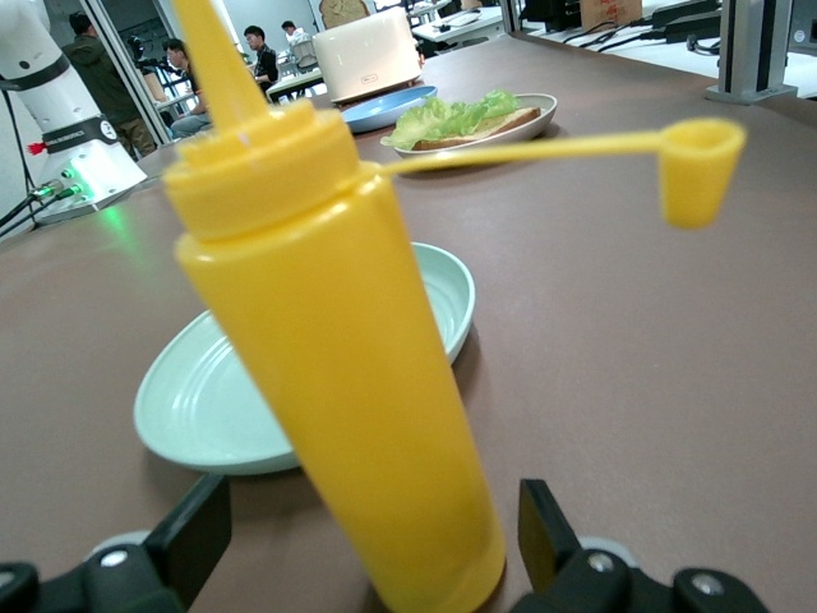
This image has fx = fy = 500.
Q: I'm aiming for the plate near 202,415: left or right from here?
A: left
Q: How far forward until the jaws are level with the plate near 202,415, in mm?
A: 103
